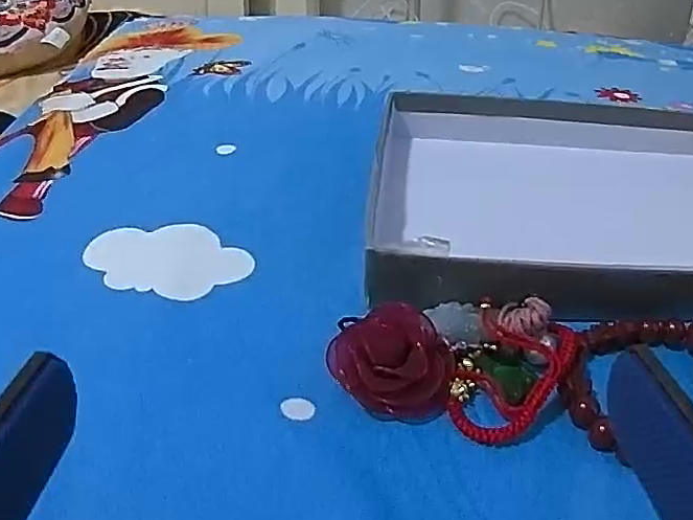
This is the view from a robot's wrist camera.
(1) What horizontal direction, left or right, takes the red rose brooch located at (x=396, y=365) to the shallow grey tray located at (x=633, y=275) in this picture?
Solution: right
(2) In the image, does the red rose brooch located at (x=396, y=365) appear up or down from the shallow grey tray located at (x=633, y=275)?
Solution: down
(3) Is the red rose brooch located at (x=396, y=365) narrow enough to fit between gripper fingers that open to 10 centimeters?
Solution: yes
